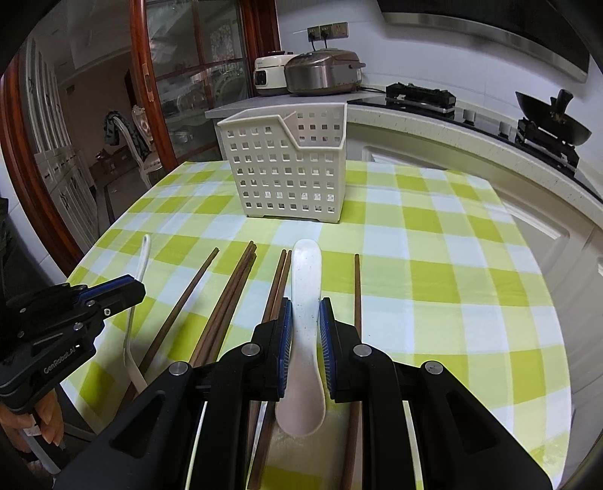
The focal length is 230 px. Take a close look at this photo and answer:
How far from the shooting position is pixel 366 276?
24.3 cm

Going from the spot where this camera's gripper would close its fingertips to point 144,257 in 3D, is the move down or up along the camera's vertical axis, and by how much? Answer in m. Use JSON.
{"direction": "up", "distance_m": 0.030}

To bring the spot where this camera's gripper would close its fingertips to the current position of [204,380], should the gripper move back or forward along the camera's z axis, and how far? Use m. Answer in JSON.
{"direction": "back", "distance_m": 0.061}

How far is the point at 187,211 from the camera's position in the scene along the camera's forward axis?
0.38 meters

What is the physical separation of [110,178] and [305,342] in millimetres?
5159

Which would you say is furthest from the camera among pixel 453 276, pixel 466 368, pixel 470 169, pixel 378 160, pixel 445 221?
pixel 378 160

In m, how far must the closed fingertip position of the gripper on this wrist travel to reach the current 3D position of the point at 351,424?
0.10

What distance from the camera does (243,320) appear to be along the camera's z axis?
216mm

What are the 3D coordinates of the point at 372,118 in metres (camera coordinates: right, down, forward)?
(0.169, -0.320, 0.488)

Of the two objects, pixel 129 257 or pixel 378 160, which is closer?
pixel 129 257

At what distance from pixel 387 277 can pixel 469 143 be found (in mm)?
383

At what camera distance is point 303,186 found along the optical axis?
11.17 inches

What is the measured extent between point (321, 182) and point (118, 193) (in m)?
3.75

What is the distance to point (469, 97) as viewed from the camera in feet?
2.09

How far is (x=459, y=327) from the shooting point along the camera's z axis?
18.2 centimetres

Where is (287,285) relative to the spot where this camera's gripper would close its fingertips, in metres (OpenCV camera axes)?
(-0.017, 0.002, 0.114)

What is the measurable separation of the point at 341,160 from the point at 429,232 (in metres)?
0.15

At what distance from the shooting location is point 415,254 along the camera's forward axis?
258 millimetres

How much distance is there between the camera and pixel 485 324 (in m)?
0.18

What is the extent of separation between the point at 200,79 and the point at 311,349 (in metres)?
1.43

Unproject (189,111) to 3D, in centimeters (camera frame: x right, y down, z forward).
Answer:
(-63.0, -76.1, 101.1)

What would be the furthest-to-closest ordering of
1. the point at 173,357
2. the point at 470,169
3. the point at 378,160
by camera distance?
the point at 378,160
the point at 470,169
the point at 173,357

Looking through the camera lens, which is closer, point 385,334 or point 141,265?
point 141,265

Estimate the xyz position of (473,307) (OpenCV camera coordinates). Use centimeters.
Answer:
(18.2, 6.2, 19.4)

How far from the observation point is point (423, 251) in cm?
26.1

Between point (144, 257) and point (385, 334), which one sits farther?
point (385, 334)

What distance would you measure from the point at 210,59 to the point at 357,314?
1471 mm
